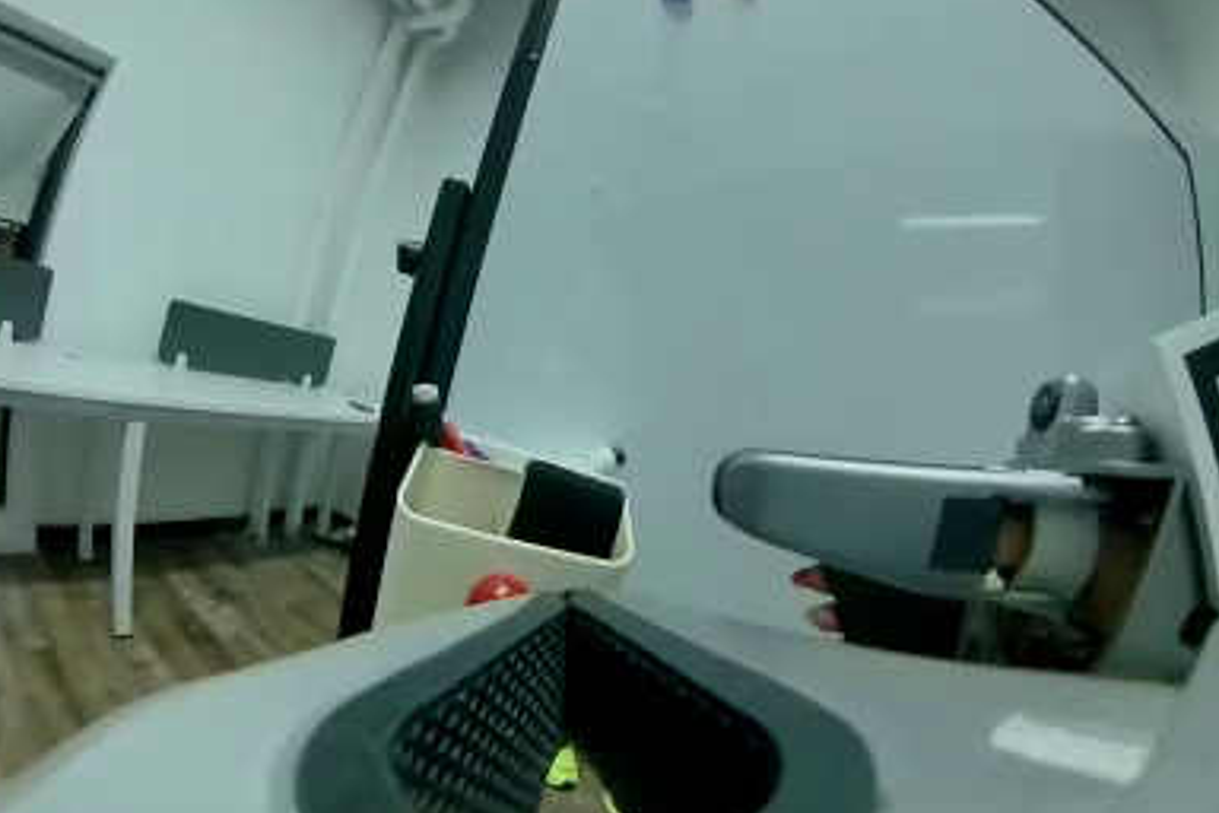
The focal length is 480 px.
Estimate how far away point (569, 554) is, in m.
0.220
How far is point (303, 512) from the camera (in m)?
2.263
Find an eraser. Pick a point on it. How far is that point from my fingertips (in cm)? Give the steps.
Where the fingertips would meet: pixel (581, 588), depth ≈ 11.0 cm
Eraser: pixel (569, 503), depth ≈ 23.4 cm
Forward = object depth - fingertip depth = 23.4 - 11.0 = 12.4 cm
Right of the fingertips ≈ 0.3 cm
Down from the fingertips ≈ 1.4 cm
Straight-line distance = sqrt(forward^2 + right^2 + down^2) = sqrt(12.4^2 + 0.3^2 + 1.4^2) = 12.5 cm
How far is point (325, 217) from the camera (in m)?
2.116
